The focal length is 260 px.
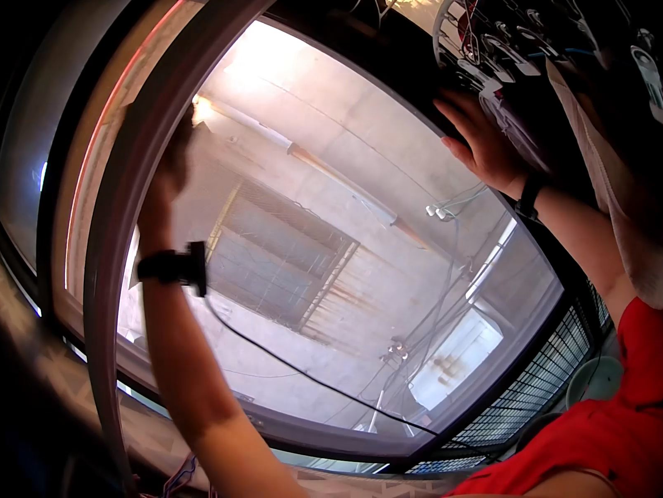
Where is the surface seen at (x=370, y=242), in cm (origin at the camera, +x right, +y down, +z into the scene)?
(30.0, -4.8, 197.7)

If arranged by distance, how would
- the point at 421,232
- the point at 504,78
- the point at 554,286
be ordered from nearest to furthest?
the point at 504,78 → the point at 554,286 → the point at 421,232

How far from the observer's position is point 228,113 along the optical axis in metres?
1.467

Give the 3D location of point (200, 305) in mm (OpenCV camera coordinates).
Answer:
(-1021, 423, 1747)

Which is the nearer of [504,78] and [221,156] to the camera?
[504,78]

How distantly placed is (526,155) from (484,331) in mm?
2447

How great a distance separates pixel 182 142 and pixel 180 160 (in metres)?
0.025

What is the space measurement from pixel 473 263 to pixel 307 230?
4.748 feet

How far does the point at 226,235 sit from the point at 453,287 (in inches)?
75.13

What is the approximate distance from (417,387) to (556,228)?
2.656 metres

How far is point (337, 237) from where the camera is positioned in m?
1.937

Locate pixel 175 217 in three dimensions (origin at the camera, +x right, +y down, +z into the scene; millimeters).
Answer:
(-1400, -292, 1968)

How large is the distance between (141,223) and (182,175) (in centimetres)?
8.3

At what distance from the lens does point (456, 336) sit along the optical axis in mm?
2302

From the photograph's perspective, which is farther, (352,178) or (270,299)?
(270,299)

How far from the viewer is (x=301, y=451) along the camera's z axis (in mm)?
554

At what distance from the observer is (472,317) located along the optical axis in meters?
2.233

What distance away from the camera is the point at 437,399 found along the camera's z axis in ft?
7.312

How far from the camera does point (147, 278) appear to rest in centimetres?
23.2

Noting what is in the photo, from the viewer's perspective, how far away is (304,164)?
1.688 m

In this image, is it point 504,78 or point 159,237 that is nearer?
point 504,78

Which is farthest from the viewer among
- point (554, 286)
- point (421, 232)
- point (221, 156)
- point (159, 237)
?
point (421, 232)

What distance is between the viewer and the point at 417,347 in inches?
81.98
